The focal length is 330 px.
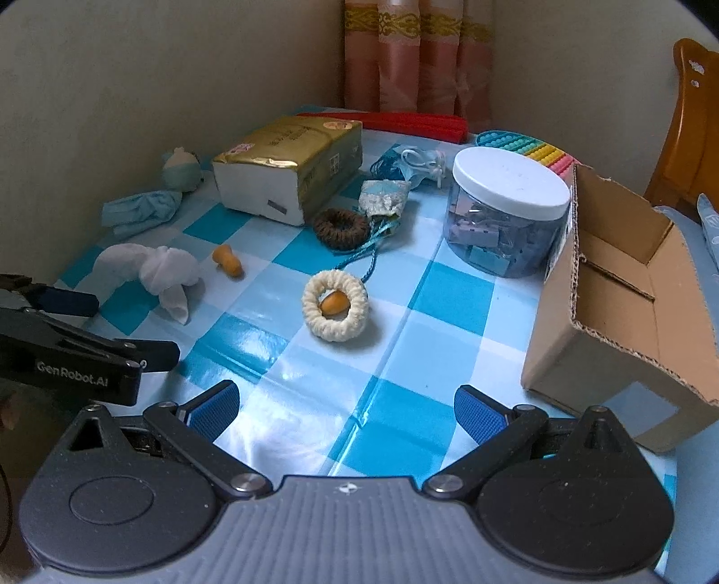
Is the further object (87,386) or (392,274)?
(392,274)

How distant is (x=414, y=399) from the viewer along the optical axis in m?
0.18

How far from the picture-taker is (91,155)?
0.24 m

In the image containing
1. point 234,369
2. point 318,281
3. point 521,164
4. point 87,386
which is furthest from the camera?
point 521,164

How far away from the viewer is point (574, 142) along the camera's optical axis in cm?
85.2

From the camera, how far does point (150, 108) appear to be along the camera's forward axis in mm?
284

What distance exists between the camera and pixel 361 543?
0.04 meters

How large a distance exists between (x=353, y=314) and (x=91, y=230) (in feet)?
1.02

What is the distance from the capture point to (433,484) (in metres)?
0.06

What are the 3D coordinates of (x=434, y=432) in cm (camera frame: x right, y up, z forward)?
(4.5, -6.6, 16.6)

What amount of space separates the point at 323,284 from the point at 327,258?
5.2 centimetres

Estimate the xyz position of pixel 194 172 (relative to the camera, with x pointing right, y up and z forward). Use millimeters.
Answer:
(-173, 152, 324)

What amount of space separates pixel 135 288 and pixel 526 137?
1.931 ft

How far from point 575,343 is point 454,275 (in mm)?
125

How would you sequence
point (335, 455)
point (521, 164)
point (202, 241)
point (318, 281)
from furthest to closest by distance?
point (202, 241), point (521, 164), point (318, 281), point (335, 455)

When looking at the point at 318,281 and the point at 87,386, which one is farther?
the point at 318,281

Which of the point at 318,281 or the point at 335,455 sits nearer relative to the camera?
the point at 335,455

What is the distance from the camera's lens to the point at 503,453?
0.07 metres

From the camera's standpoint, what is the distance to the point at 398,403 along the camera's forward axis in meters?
0.18

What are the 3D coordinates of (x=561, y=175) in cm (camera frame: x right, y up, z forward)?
(29.5, 18.6, 37.2)

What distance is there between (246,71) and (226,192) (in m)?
0.27

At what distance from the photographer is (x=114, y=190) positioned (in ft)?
0.95

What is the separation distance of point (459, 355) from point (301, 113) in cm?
47.4
